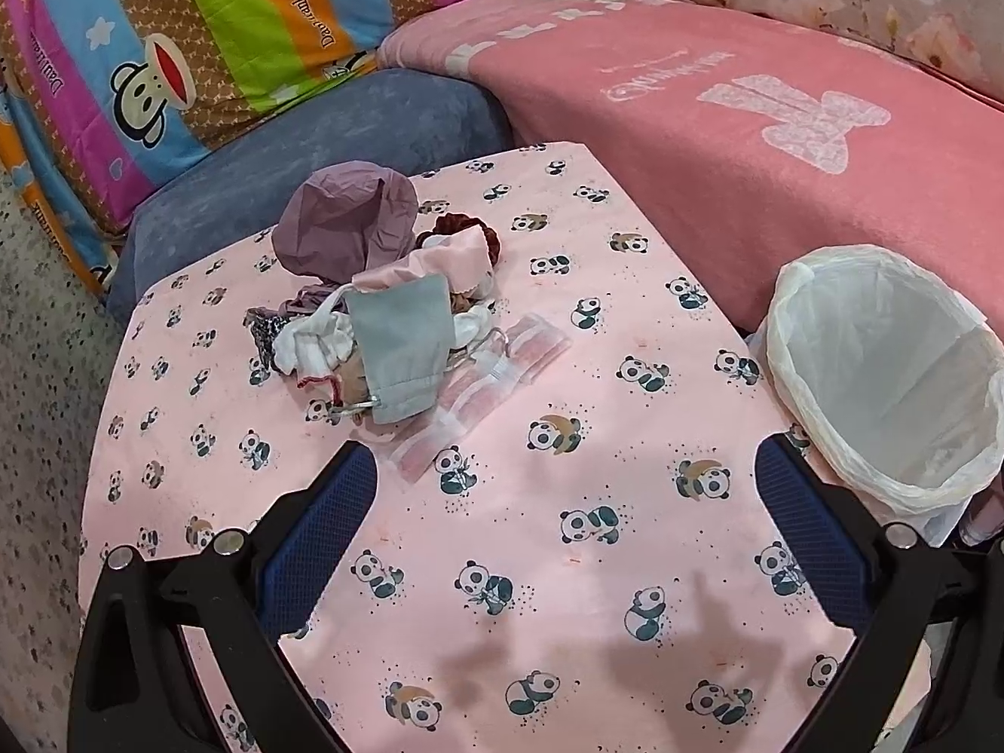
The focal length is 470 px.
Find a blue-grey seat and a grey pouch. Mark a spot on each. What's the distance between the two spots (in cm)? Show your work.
Blue-grey seat: at (407, 121), depth ~ 71.0 cm
Grey pouch: at (403, 329), depth ~ 29.1 cm
Difference across the image ~ 36.7 cm
Depth difference = 71.0 - 29.1 = 41.9 cm
Distance = sqrt(difference across the image**2 + depth difference**2) = sqrt(36.7**2 + 41.9**2) = 55.7 cm
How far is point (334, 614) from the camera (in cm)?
21.6
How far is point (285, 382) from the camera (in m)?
0.339
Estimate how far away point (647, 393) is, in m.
0.315
